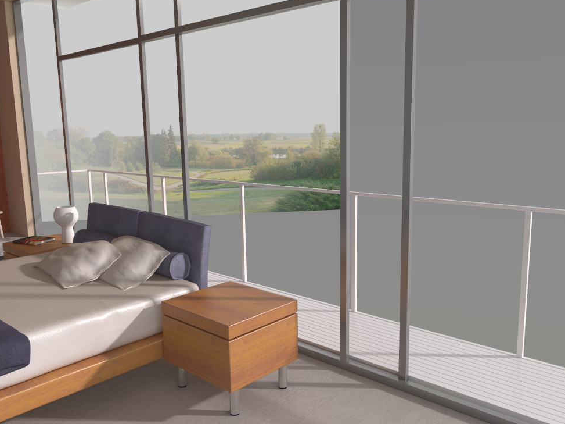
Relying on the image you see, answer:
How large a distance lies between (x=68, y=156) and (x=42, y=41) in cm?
1883

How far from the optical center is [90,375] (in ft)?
9.55

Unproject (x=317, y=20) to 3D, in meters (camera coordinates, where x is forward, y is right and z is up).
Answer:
(23.16, 1.57, 8.58)

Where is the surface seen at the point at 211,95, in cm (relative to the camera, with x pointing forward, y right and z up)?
(2305, -316, 521)

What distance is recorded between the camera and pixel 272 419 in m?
2.88

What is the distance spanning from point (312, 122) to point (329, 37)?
385 cm

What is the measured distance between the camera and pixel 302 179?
24.2 metres

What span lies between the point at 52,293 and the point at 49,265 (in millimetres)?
466

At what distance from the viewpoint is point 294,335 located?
125 inches

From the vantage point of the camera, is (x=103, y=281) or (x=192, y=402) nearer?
(x=192, y=402)

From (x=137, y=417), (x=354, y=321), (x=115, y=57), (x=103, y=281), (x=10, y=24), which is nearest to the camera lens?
(x=137, y=417)

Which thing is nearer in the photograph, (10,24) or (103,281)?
(103,281)

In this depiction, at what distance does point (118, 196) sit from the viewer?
23209 millimetres

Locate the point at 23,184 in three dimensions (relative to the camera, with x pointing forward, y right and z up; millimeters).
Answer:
(6519, -3269, 352)

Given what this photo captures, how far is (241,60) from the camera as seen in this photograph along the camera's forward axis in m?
23.0

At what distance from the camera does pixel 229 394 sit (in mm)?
2916

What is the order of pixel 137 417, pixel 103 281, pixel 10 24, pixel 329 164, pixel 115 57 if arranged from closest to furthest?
pixel 137 417
pixel 103 281
pixel 10 24
pixel 115 57
pixel 329 164

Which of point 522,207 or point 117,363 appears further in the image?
point 522,207

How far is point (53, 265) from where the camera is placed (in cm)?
372

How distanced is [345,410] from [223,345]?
0.81 metres

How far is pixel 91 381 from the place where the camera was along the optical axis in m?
2.92

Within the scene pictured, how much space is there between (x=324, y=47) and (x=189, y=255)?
21326 millimetres

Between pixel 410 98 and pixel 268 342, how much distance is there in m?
1.62
